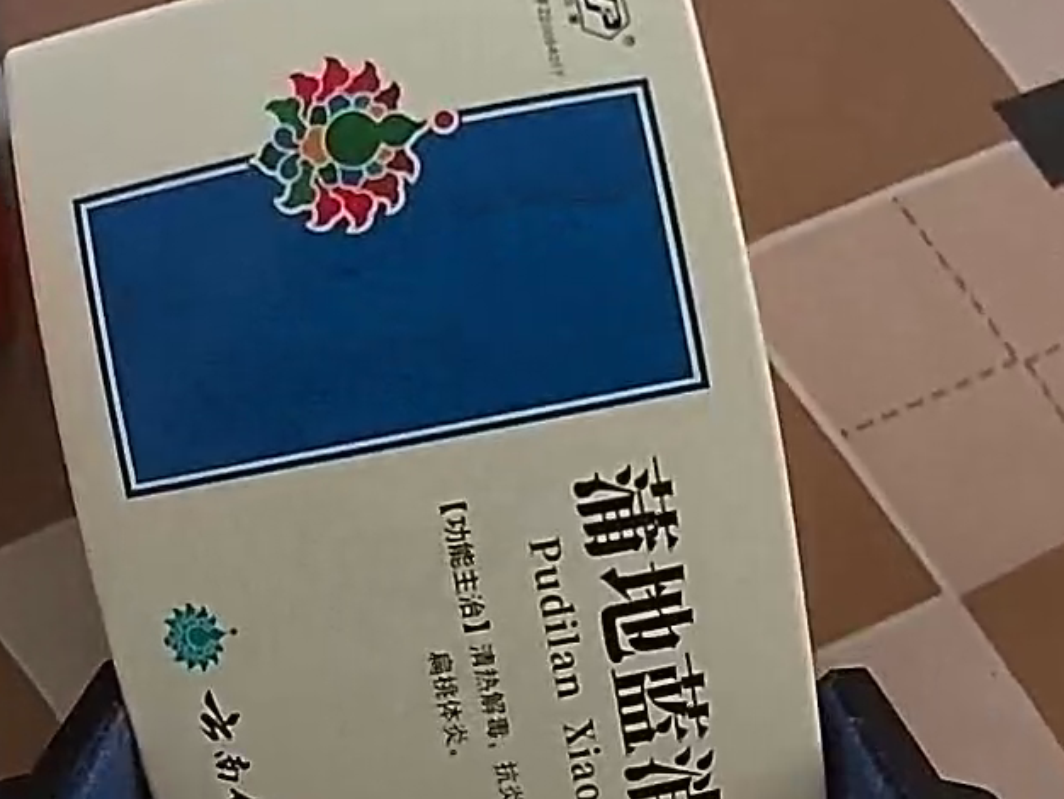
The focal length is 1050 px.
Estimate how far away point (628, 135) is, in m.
0.096
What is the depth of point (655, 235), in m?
0.096
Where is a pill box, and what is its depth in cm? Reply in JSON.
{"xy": [441, 442], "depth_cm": 9.7}
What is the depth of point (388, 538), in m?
0.098
